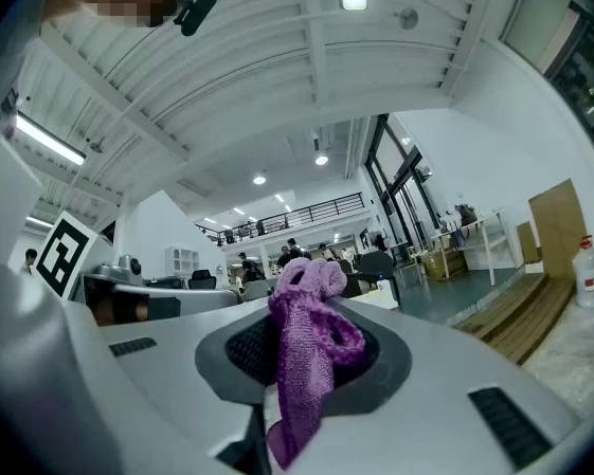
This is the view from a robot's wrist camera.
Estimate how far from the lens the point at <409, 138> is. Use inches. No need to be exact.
115
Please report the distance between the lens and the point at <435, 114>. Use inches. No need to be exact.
63
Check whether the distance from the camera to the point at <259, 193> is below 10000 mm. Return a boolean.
true
